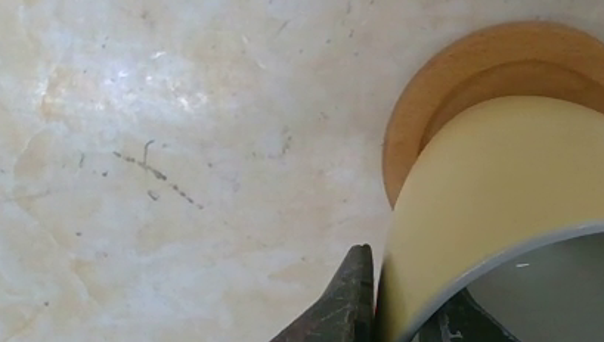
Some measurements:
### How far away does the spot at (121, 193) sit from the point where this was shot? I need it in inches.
Depth: 8.7 inches.

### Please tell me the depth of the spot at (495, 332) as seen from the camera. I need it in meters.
That's 0.091 meters.

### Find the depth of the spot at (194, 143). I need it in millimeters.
I'd estimate 212 millimeters.

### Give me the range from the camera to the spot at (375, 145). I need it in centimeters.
About 20.8 centimeters from the camera.

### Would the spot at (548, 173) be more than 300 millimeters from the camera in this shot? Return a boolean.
False

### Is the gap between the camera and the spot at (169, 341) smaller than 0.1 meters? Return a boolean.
False

